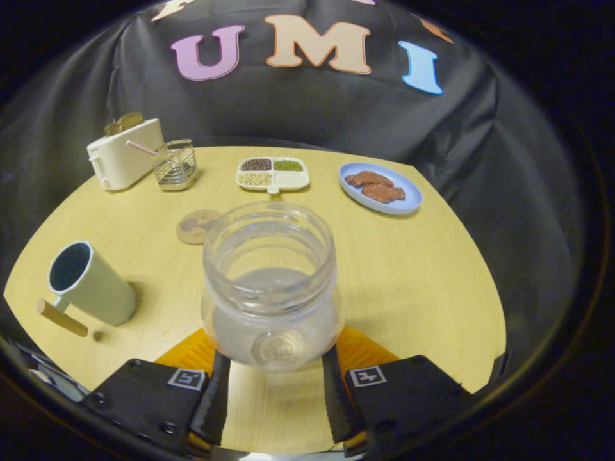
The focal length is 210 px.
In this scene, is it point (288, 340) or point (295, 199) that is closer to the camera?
point (288, 340)

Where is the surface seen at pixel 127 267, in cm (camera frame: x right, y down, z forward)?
(-27.5, 6.3, 23.1)

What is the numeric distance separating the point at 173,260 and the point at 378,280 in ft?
0.981

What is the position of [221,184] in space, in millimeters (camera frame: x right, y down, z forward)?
(-178, -115, 410)

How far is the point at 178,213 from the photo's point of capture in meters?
0.332

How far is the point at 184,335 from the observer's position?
0.183 metres

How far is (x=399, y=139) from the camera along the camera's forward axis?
24.38 inches

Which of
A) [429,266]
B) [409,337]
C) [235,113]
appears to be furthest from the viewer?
[235,113]

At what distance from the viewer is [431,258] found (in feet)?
1.063

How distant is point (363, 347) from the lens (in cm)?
9.8

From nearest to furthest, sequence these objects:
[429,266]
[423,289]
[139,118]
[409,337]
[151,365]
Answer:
[151,365] → [409,337] → [423,289] → [429,266] → [139,118]

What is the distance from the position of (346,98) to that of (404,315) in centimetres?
68.5

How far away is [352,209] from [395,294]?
0.196 meters

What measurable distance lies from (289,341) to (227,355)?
0.034 metres

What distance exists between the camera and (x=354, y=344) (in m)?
0.102

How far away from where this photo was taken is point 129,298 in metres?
0.180

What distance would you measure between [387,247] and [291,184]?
0.734 feet

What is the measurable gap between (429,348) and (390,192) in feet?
1.159

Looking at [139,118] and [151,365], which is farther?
[139,118]

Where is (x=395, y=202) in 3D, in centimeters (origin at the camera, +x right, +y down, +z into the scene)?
(19.0, -6.9, 42.0)

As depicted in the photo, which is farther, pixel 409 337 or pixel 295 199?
pixel 295 199

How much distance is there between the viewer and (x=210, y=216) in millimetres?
333

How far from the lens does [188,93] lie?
0.537 metres
